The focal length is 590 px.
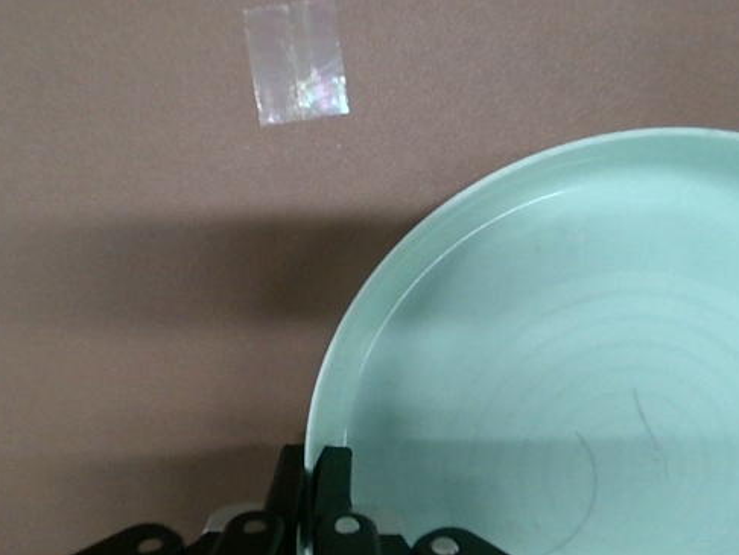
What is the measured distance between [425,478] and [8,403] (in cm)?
11.7

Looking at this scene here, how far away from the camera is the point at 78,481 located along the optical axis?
0.165m

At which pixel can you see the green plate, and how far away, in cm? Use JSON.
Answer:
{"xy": [590, 376], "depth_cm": 15.9}

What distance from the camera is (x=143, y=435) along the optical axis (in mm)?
164

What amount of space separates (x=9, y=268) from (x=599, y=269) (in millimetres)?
156

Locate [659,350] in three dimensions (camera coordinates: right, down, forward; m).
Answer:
(0.076, 0.019, 0.158)

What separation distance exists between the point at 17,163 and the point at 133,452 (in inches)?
3.33

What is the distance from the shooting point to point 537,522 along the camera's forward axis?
6.48 inches

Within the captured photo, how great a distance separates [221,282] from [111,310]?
1.22 inches

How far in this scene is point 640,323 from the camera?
0.512 feet

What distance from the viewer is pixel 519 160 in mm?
142

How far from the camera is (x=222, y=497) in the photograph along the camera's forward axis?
0.168 metres

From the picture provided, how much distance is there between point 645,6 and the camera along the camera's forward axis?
0.150 metres

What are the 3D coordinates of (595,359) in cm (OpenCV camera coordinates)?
(6.0, 2.2, 15.9)

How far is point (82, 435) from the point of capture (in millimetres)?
163
